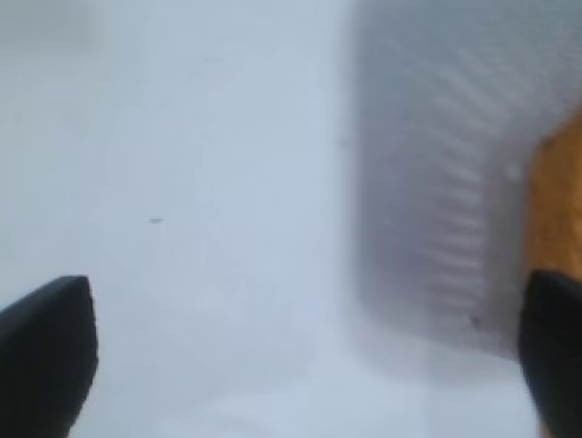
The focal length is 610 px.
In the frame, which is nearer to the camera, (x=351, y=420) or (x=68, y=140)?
(x=68, y=140)

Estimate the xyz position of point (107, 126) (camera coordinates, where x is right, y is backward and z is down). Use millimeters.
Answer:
(-83, -281, -42)

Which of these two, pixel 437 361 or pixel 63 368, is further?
pixel 437 361

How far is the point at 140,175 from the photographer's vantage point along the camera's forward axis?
0.940 feet

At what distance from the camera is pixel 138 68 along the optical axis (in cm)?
27.6

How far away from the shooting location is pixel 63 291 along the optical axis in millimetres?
111

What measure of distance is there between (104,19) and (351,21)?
0.110m

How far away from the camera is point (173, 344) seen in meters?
0.306

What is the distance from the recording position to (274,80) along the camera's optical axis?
0.919ft

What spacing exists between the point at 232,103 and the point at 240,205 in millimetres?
48

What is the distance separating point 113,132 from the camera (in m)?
0.282

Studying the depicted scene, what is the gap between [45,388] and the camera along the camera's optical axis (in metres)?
0.106

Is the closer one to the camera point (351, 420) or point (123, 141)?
point (123, 141)

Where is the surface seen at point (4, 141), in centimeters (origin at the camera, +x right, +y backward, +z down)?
(-12.8, -28.0, -3.5)

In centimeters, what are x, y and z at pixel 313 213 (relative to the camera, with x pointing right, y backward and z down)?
(1.1, -29.5, -0.3)

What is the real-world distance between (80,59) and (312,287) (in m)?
0.150

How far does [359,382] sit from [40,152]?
19.0cm

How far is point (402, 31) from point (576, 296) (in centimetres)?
20.0

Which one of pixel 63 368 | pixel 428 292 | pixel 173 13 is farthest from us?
pixel 428 292

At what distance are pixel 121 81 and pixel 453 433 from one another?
243 mm

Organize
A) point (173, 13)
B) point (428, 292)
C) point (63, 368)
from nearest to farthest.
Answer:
point (63, 368) → point (173, 13) → point (428, 292)

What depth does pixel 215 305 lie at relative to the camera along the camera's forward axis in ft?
0.993

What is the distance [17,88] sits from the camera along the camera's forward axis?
27.5cm
